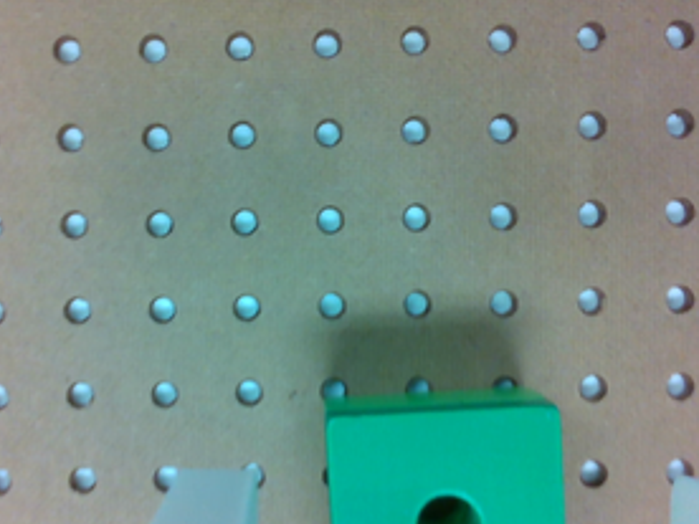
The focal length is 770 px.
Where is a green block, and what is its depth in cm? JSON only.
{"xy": [447, 479], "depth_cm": 19.5}
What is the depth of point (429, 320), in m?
0.225
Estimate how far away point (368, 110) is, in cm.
22.3
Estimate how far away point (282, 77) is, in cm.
22.4
